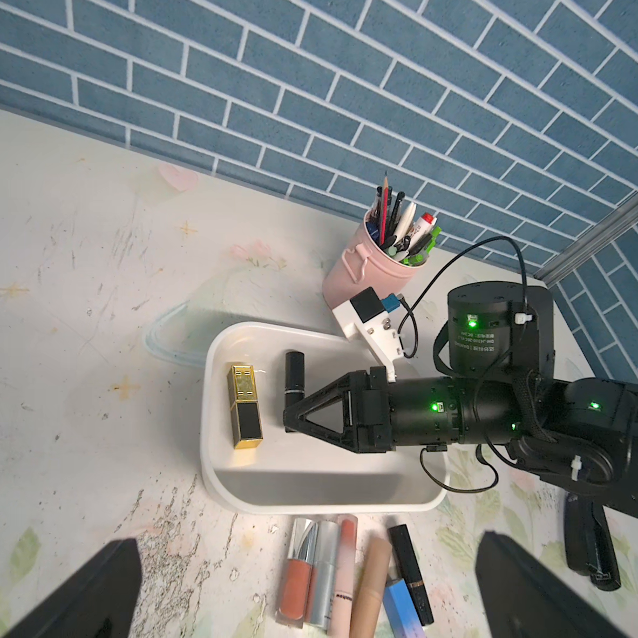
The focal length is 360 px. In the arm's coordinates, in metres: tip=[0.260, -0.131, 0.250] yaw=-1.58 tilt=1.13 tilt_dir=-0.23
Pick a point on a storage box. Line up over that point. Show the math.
Storage box: pixel (317, 472)
Spot straight below the gripper: (171, 588)
Error right in the image: about 0.124 m
Error up in the image: about 0.095 m
Image right, in the arm's axes = (cos(yaw), sin(yaw)) = (cos(-1.58), sin(-1.58)) = (-0.009, -1.000)
Image up, in the arm's axes = (-sin(yaw), cos(yaw)) = (1.000, -0.009)
Move = error right * image right + error up * image up = 0.124 * (-0.009, -1.000) + 0.095 * (1.000, -0.009) = (0.094, -0.125) m
Target = tip + move = (0.260, -0.131) + (0.094, -0.125) = (0.354, -0.256) m
Distance to move = sqrt(0.094^2 + (-0.125)^2) = 0.156 m
Lined up before moving (within 0.02 m)? 0.156 >= 0.02, so no
